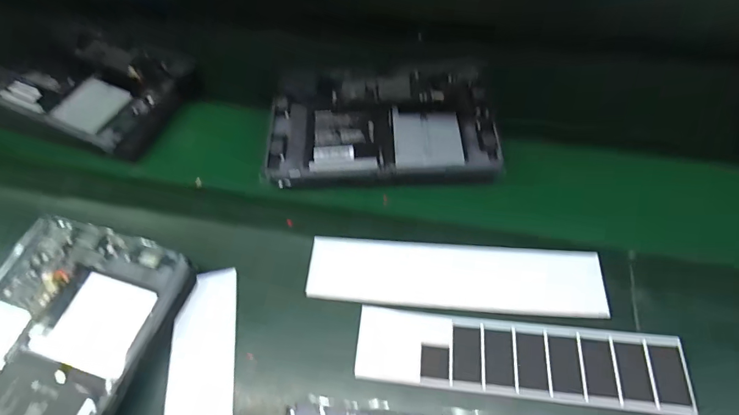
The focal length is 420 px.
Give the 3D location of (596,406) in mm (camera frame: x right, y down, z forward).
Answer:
(180, 158, 330)

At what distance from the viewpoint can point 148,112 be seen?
513 millimetres

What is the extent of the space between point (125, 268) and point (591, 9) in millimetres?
643

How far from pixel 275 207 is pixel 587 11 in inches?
19.24

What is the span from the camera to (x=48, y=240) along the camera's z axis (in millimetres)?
412

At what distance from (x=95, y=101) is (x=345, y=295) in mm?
401

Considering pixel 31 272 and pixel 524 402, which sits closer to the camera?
pixel 524 402

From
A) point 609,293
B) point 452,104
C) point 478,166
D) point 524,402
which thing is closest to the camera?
point 524,402

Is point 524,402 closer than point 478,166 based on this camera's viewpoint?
Yes

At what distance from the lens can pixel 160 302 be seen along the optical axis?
0.376m

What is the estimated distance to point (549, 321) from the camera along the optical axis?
370 millimetres

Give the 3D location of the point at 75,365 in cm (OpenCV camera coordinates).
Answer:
(-24.6, 13.3, 34.8)

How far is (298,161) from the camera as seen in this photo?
0.452 m

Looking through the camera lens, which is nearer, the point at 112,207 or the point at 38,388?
the point at 38,388

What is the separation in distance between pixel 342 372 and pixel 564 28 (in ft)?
1.750

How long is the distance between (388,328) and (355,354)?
0.120ft

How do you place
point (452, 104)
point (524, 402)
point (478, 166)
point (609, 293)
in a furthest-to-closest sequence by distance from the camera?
point (452, 104) > point (478, 166) > point (609, 293) > point (524, 402)

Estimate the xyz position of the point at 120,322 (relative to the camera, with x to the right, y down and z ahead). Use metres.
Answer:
(-0.221, 0.102, 0.368)

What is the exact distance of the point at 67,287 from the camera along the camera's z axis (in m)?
0.386

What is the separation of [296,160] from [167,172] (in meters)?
0.161

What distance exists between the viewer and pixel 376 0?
0.680 m

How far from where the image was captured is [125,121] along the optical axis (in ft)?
1.653

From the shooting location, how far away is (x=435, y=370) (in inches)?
13.95
